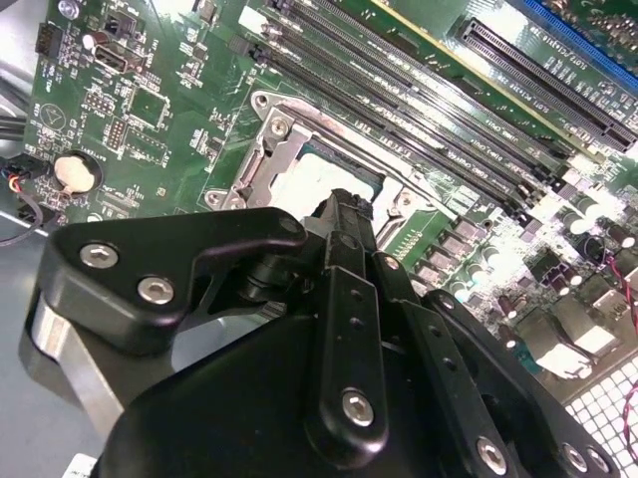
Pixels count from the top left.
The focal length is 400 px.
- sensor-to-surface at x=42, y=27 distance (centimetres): 16
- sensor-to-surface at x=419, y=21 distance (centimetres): 16
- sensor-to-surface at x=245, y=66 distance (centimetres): 17
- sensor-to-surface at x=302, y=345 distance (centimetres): 8
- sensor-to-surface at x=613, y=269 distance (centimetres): 18
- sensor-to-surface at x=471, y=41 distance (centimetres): 15
